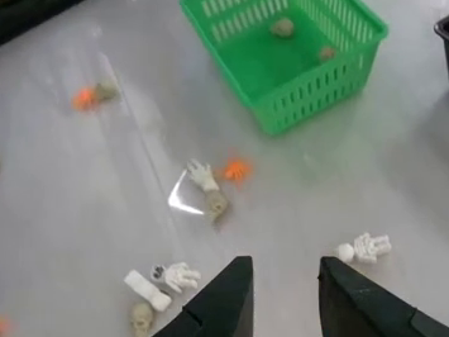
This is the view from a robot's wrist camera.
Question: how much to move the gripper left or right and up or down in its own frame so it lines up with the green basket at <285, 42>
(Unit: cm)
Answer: The sideways and vertical offset from the gripper's axis to the green basket at <285, 42> is 1.6 cm to the right and 6.8 cm up.

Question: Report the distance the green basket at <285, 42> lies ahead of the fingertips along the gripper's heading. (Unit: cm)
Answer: The green basket at <285, 42> lies ahead of the gripper tips, along the gripper axis, by 31.2 cm.

